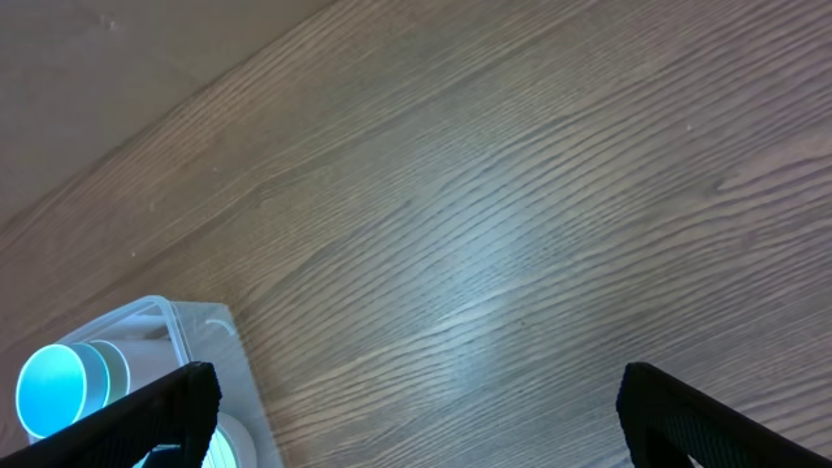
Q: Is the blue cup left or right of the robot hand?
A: Left.
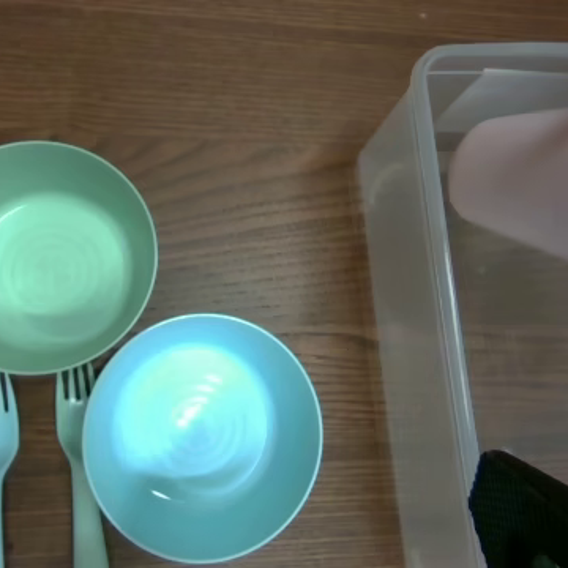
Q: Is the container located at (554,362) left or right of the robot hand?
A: Right.
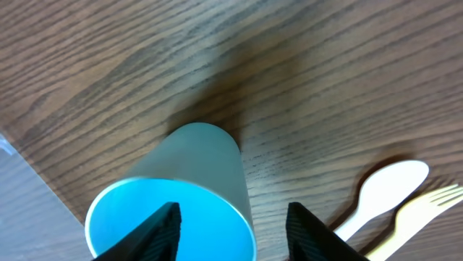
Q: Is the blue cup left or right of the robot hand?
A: Left.
